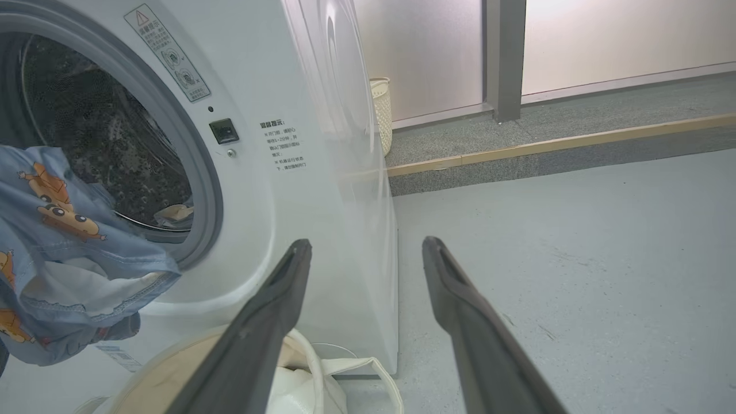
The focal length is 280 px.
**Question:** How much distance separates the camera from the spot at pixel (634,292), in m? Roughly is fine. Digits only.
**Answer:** 0.55

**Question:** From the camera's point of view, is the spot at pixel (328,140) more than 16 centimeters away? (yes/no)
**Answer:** yes

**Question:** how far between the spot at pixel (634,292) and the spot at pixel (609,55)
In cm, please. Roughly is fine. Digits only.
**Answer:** 95

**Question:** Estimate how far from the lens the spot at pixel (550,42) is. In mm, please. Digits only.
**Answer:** 1017

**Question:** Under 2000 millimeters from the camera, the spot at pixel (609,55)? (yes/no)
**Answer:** yes

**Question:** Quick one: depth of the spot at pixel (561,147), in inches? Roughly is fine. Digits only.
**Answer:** 35

